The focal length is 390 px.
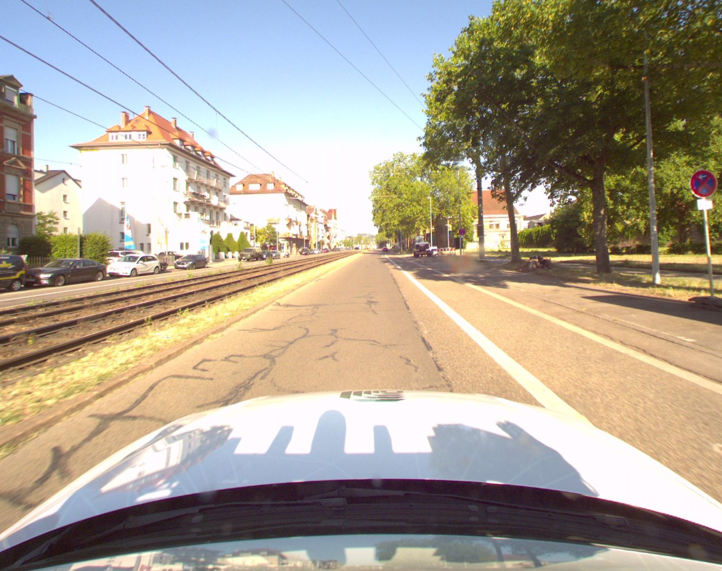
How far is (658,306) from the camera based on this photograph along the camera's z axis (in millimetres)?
8657

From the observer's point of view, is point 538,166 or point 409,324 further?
point 538,166

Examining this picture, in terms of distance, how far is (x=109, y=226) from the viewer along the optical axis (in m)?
52.9

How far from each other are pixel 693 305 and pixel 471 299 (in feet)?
16.1

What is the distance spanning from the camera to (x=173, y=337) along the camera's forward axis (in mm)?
6655

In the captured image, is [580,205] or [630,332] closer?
[630,332]

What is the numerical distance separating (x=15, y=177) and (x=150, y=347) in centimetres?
3595

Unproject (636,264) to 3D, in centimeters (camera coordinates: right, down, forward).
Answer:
(1332, -105, 1858)

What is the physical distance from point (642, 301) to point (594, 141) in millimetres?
6889

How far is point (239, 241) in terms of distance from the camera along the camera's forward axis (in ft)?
226

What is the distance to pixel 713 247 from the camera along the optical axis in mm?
21605

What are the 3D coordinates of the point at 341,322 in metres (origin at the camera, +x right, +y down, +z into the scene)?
(-0.40, 0.71, 7.96)

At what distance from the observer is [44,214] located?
63294mm

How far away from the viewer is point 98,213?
52.8 meters

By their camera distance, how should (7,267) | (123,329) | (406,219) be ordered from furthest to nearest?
1. (406,219)
2. (7,267)
3. (123,329)

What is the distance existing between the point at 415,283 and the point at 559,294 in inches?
225

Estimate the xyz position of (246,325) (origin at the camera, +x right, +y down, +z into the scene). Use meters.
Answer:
(-2.26, 0.74, 7.81)

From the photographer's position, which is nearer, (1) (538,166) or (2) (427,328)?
(2) (427,328)

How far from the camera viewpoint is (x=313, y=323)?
25.5ft

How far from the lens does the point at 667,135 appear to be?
45.7ft

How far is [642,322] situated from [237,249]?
204 feet

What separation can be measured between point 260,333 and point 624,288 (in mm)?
10990

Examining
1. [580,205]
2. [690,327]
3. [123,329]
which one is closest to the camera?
[690,327]
